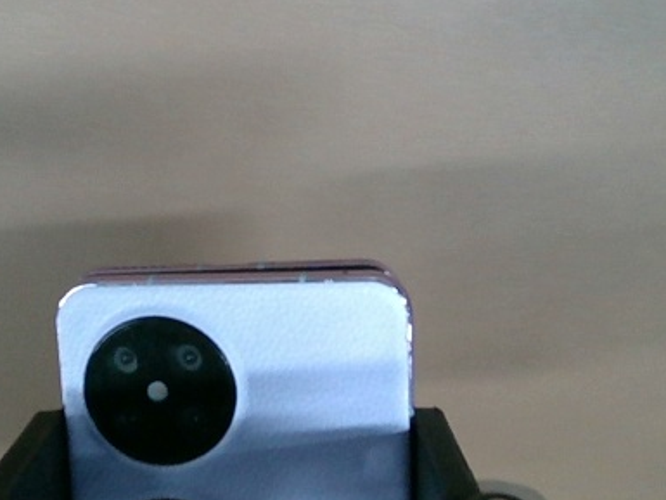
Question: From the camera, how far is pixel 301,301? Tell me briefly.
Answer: 13.4 centimeters, roughly.

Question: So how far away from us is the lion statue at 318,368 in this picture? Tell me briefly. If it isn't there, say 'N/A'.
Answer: N/A

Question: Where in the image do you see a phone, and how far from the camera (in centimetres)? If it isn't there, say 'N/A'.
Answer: 237,433, 13.8 centimeters

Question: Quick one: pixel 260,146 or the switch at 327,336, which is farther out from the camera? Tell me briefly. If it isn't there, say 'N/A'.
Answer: N/A

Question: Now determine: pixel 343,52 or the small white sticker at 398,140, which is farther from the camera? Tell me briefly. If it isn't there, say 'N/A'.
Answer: N/A

